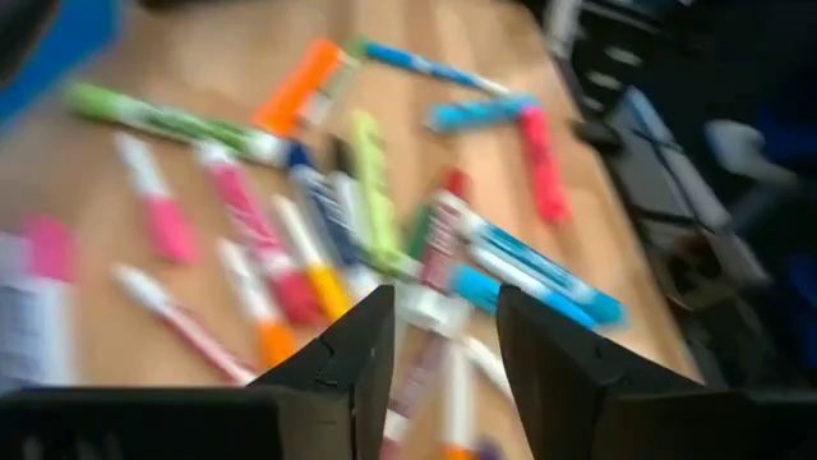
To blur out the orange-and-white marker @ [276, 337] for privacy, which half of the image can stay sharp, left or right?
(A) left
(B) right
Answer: B
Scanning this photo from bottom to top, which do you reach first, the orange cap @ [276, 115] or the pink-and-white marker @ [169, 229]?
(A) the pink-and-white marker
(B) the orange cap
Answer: A
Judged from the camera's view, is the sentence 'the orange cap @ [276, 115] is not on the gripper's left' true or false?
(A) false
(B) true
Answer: A
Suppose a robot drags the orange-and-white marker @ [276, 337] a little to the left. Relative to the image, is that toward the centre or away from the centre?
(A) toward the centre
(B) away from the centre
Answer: B
